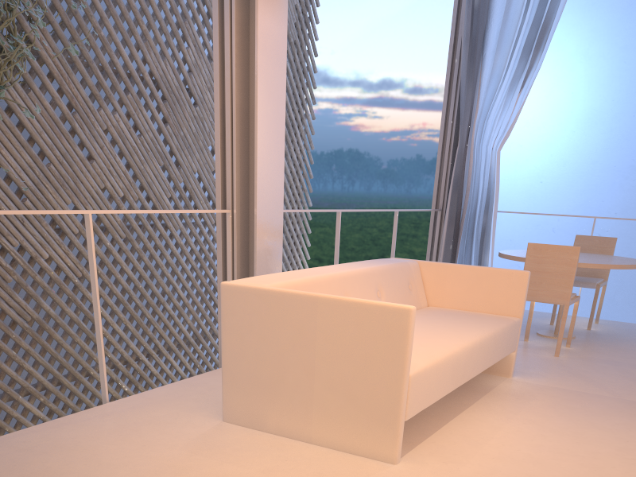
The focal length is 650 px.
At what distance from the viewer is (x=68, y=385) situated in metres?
3.54

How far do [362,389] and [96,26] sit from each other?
299 cm

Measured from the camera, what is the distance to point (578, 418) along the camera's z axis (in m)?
1.81

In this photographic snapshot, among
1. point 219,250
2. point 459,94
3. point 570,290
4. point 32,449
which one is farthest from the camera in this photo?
point 459,94

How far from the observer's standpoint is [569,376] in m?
2.29

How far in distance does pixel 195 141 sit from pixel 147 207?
650 millimetres

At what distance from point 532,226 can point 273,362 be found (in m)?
8.73

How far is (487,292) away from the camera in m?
2.27

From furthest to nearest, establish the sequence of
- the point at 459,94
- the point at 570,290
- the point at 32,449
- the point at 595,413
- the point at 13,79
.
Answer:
the point at 459,94 > the point at 13,79 > the point at 570,290 > the point at 595,413 > the point at 32,449

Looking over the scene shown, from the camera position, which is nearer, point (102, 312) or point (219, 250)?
point (219, 250)

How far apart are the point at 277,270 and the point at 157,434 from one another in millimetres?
879

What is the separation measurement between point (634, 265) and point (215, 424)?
75.9 inches

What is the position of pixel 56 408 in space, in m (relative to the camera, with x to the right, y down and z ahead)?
(-1.41, 0.86, 3.44)

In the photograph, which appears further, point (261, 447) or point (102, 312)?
point (102, 312)

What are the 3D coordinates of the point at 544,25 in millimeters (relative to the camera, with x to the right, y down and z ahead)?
(1041, -907, 3583)

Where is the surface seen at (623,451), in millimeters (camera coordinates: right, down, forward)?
(762, 498, 1556)

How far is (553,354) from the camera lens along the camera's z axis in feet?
8.65

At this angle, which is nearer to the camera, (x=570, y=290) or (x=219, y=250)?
(x=219, y=250)

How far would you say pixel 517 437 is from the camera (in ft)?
5.32

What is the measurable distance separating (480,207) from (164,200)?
6.21 feet

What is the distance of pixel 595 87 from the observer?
9.38 meters

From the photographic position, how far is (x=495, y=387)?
2096 mm

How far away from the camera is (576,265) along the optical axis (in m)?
2.57
